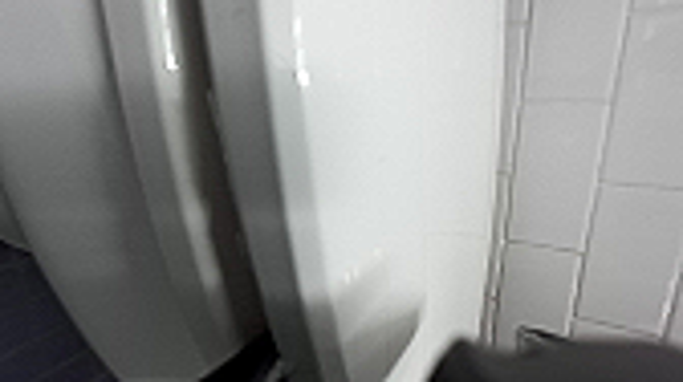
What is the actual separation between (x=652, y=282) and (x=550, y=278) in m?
0.093

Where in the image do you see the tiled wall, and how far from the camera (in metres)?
(615, 184), 0.383 metres

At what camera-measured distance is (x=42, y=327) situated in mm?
460

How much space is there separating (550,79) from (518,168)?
0.101 metres

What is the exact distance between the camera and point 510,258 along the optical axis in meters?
0.443

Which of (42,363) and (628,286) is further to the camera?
(42,363)

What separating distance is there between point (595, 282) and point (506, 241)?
100 millimetres

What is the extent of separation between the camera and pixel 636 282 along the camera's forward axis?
38.6 centimetres

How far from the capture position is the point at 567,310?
421 mm

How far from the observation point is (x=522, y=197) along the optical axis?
0.427m

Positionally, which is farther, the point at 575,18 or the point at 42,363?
the point at 42,363

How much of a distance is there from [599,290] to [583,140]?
0.168 meters

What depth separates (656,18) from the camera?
1.140 ft

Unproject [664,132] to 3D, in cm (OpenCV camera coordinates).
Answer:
(32.3, -6.8, 35.7)

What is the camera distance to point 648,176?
1.211 ft

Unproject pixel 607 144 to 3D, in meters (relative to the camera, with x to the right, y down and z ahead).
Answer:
(0.284, -0.059, 0.381)

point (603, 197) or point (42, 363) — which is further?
point (42, 363)

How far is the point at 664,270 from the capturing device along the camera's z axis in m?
0.373
